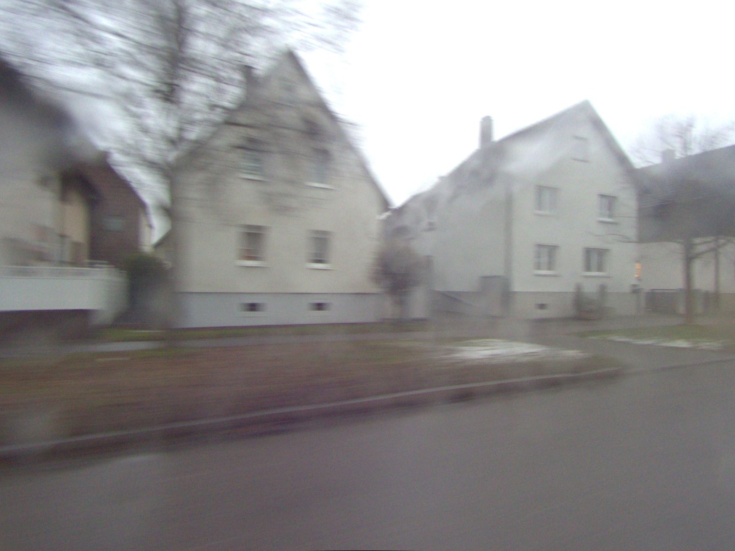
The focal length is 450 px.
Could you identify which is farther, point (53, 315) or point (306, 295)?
point (306, 295)

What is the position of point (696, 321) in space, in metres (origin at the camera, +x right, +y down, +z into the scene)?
(10.94, 1.48, 15.06)

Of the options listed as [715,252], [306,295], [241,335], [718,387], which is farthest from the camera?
[715,252]

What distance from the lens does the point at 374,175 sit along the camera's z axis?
17348mm

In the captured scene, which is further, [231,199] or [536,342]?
[231,199]

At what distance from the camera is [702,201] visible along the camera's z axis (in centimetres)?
1495

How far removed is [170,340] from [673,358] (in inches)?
391

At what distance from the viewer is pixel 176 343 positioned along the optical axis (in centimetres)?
769

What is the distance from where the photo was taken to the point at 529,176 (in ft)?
68.2

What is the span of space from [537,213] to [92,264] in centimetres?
1783

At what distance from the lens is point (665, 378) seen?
286 inches

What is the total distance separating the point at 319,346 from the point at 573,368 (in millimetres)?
4513

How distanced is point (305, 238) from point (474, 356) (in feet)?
31.8

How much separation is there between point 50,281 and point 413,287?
39.4ft

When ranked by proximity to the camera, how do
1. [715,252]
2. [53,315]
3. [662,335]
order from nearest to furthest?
[53,315]
[662,335]
[715,252]

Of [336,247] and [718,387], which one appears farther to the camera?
[336,247]

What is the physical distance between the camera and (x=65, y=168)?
22001 millimetres

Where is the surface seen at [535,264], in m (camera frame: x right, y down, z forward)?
(7.87, -0.49, 21.20)

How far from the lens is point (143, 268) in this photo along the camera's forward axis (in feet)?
66.0

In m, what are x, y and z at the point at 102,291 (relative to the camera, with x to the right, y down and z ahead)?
(-8.09, 0.48, 13.76)

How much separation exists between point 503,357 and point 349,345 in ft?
8.88

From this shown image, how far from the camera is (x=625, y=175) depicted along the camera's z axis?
23.7 meters

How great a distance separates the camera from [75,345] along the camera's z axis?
7518 mm
